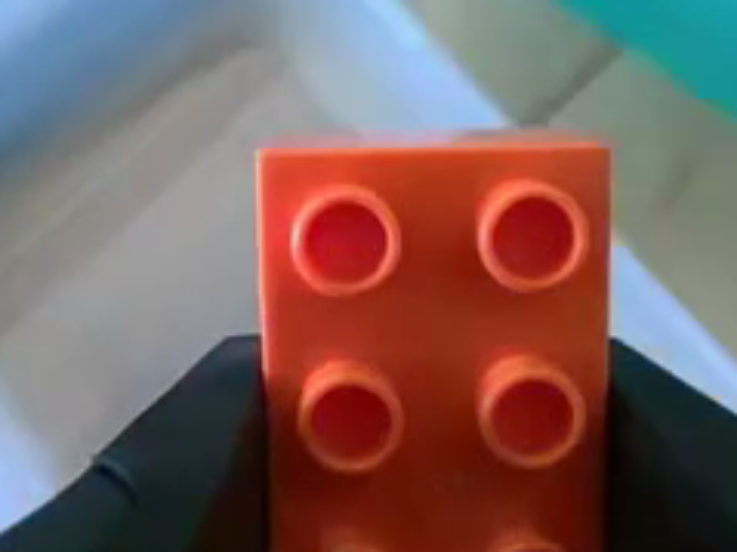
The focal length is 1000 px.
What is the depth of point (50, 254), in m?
0.259
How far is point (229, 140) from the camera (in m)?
0.266
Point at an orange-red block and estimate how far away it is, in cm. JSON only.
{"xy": [433, 245], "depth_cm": 8.7}
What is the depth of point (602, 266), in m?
0.087
